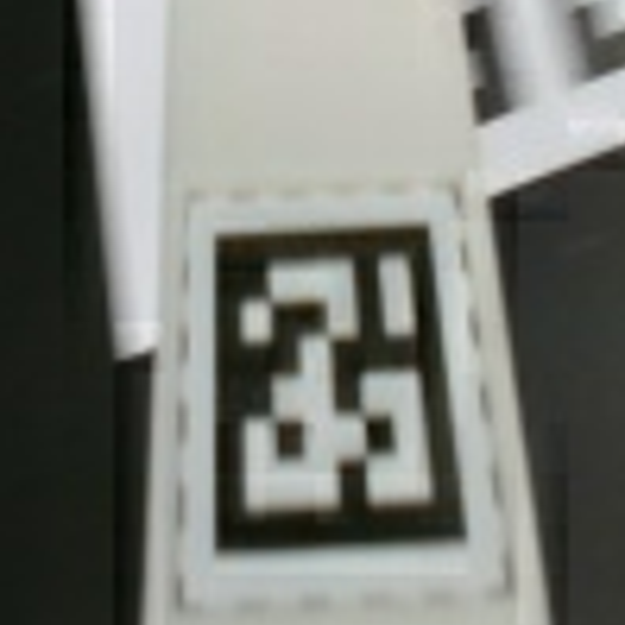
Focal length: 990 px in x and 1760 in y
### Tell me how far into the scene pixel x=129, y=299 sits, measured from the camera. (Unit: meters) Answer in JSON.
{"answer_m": 0.227}

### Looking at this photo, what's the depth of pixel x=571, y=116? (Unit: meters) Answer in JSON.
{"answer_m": 0.246}

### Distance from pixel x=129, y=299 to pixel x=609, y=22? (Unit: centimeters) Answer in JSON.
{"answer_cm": 12.6}

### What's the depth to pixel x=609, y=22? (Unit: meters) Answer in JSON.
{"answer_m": 0.253}

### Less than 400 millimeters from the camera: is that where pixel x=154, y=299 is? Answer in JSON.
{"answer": true}

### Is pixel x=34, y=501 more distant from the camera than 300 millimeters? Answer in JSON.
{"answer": false}

